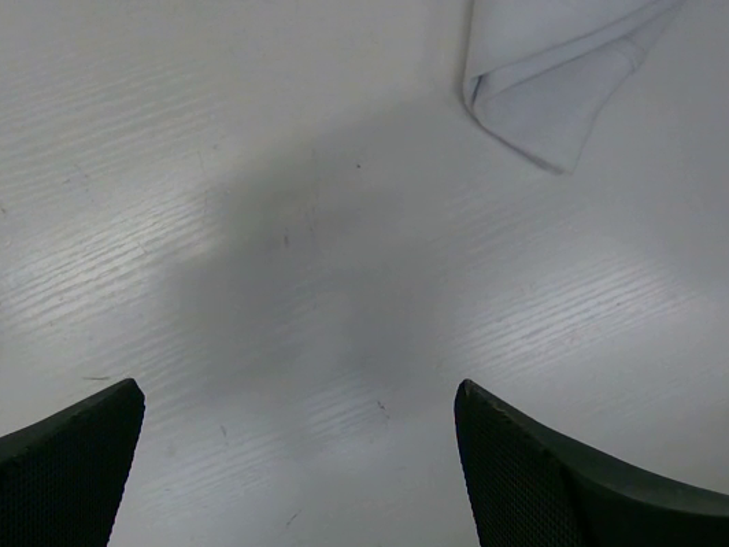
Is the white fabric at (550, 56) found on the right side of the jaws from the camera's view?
Yes.

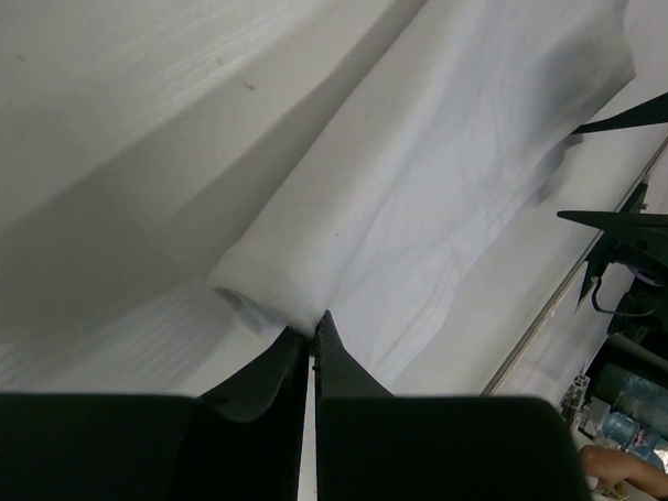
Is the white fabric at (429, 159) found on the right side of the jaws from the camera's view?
Yes.

